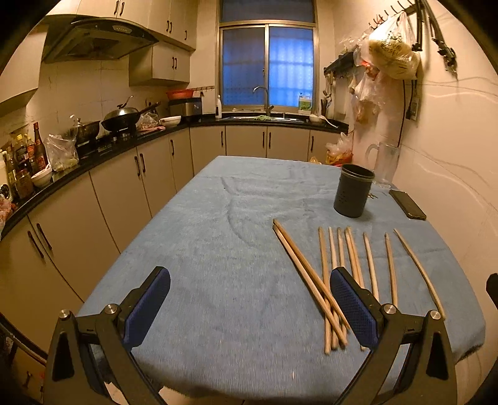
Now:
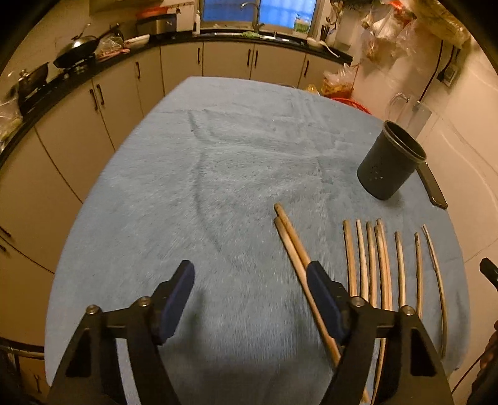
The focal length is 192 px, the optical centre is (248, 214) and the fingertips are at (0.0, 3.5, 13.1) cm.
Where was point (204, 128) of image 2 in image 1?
[232, 187]
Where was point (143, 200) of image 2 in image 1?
[196, 218]
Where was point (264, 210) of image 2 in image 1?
[267, 222]
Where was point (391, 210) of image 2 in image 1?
[360, 223]
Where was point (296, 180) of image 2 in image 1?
[287, 210]
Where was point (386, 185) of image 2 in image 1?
[353, 207]
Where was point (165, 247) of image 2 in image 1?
[209, 236]
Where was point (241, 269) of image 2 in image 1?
[252, 246]
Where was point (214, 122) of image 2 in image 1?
[238, 184]
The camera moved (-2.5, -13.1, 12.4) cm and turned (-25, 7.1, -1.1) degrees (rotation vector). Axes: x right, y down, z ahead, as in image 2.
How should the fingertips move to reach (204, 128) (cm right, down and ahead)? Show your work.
Same point in image 1: (232, 187)
Lens distortion: too large to triangulate
Depth ≈ 27.7 cm
Right of the camera ≈ -7.0 cm
Down from the camera ≈ -13.6 cm
From the fingertips = (right, down, depth) - fingertips = (-7.0, -13.6, 27.7) - (0.0, 3.5, 13.1) = (-7.0, -17.1, 14.6) cm
Would closing now pinch that exact spot? no
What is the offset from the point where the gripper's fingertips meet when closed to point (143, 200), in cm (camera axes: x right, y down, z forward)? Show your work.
Same point in image 1: (196, 218)
Lens distortion: large, but it has little effect on this depth
Without the rotation = (196, 218) rotated by (25, -7.1, 1.1) degrees = (163, 126)
Parallax in y = 126 - 200 = -74 px
Pixels from centre = 126 - 214 = -88 px
Depth = (focal length × move down - pixels from centre × move ahead) / parallax = (192 × (-13.1) - (-88) × 12.4) / (-74) = (-2515.2 - (-1091.2)) / (-74) = -1424 / (-74) = 19.2 cm
Right of the camera ≈ -11.7 cm
Down from the camera ≈ -1.5 cm
From the fingertips = (right, down, depth) - fingertips = (-11.7, -1.5, 19.2) - (0.0, 3.5, 13.1) = (-11.7, -5.0, 6.1) cm
Would closing now pinch that exact spot? no
